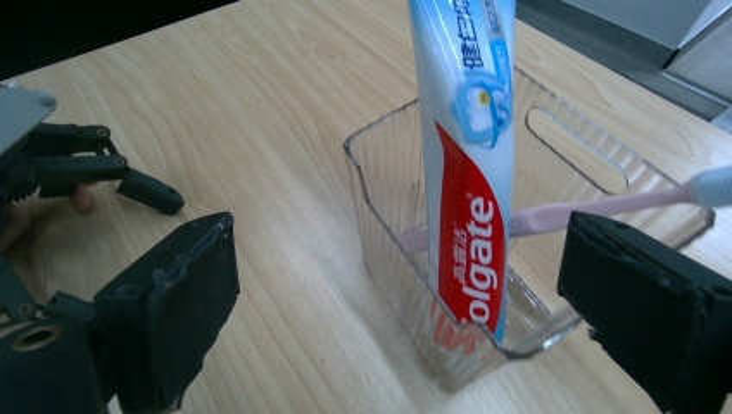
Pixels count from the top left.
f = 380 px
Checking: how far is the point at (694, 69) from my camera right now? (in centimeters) 128.1 cm.
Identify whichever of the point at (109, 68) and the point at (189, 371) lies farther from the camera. That's the point at (109, 68).
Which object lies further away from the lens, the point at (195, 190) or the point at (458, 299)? The point at (195, 190), by depth.
